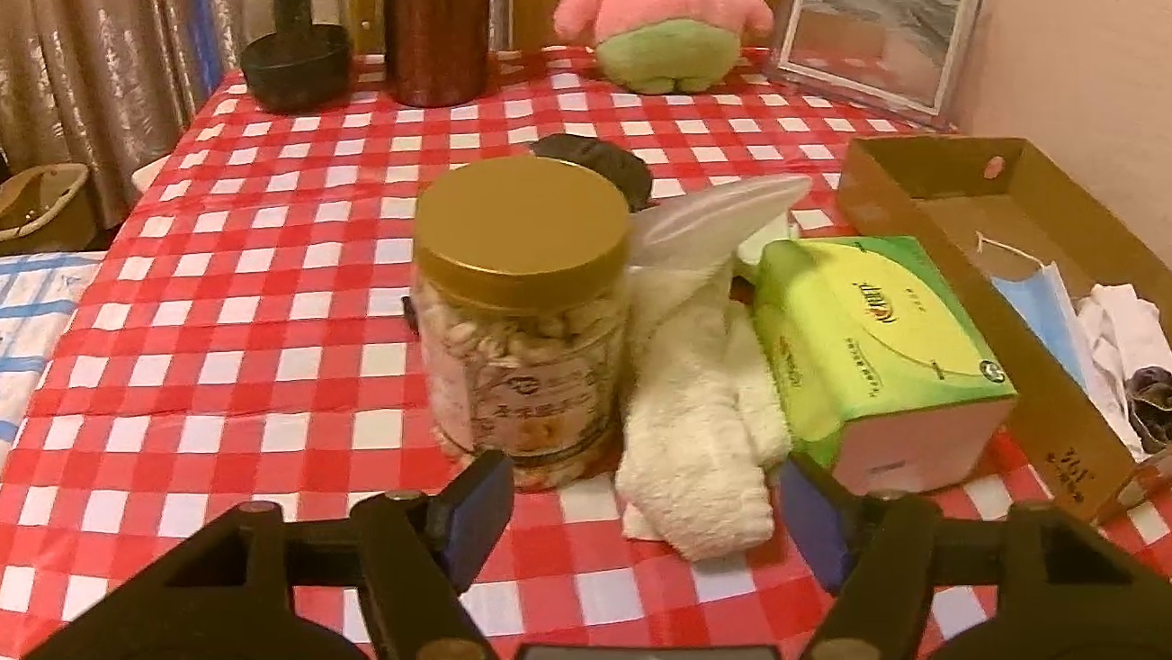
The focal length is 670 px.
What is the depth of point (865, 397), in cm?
27.8
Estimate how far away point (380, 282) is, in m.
0.434
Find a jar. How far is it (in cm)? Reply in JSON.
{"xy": [519, 248], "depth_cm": 26.0}
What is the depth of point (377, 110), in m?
0.625
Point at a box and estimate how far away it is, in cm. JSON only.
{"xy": [943, 192], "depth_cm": 57.2}
